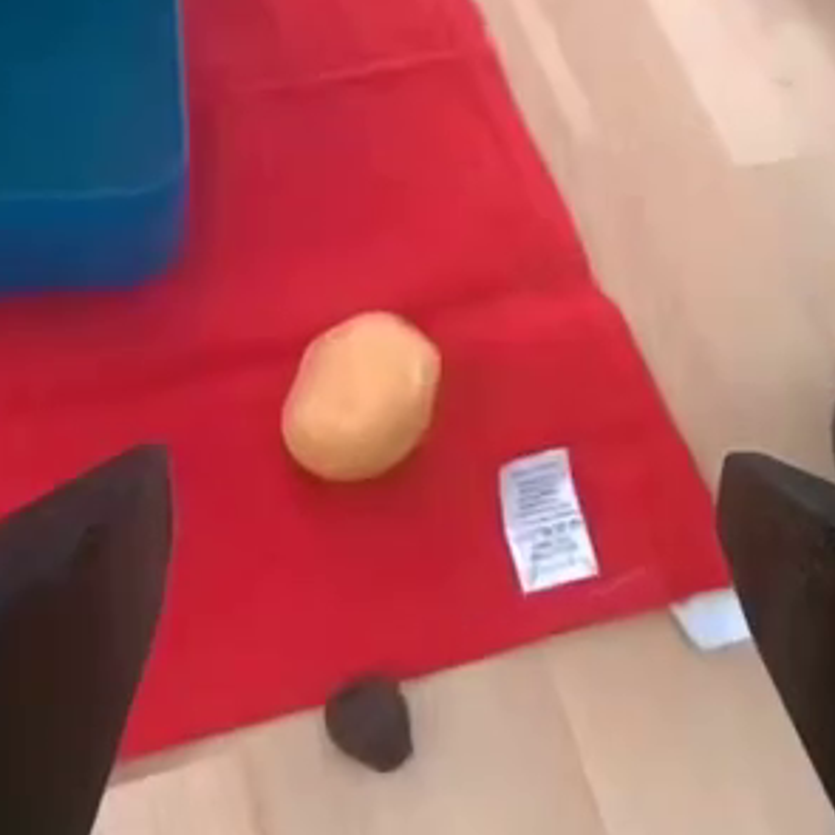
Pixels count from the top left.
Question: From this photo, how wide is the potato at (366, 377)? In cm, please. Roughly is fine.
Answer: I'd estimate 4 cm.

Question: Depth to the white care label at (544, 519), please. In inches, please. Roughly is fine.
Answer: Maybe 11 in.

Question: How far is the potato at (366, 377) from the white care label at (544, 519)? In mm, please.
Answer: Roughly 74 mm in a straight line.

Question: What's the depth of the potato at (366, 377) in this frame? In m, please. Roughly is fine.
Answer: Somewhere near 0.27 m.

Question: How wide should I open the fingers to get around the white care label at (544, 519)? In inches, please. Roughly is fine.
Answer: Approximately 1 in.

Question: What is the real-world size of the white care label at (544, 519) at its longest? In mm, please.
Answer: Roughly 41 mm at its longest.

